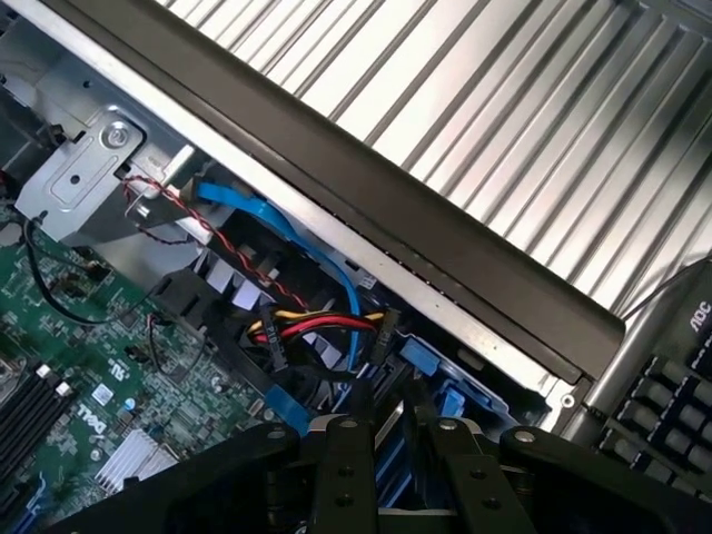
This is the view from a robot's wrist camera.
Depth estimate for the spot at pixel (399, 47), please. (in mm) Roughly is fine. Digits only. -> 402
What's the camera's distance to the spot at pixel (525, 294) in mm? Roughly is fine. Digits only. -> 175
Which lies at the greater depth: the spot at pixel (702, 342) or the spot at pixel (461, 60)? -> spot at pixel (461, 60)
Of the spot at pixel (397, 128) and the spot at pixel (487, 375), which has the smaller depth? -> spot at pixel (487, 375)
